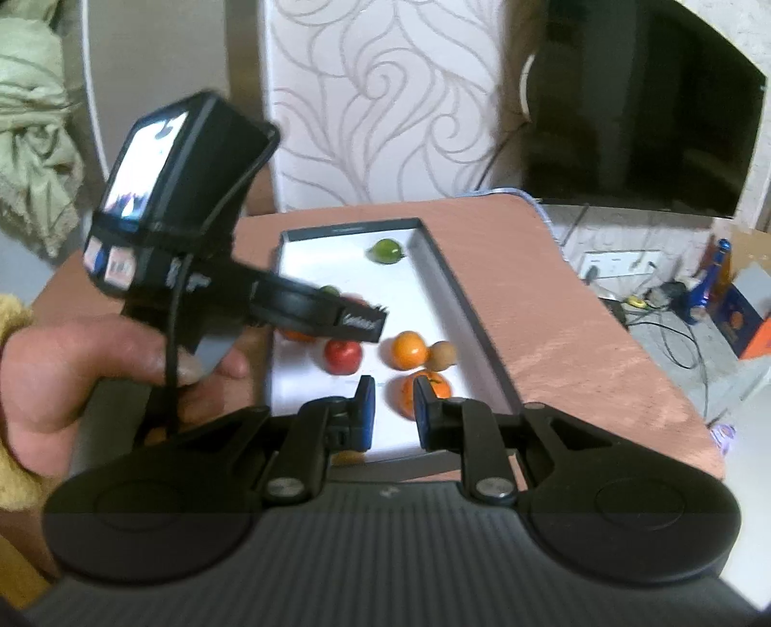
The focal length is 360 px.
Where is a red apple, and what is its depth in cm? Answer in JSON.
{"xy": [343, 356], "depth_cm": 27.5}
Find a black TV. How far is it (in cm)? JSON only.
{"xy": [644, 103], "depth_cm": 51.7}
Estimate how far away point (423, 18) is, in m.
0.474
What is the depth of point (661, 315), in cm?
91.7
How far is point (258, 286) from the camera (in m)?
0.130
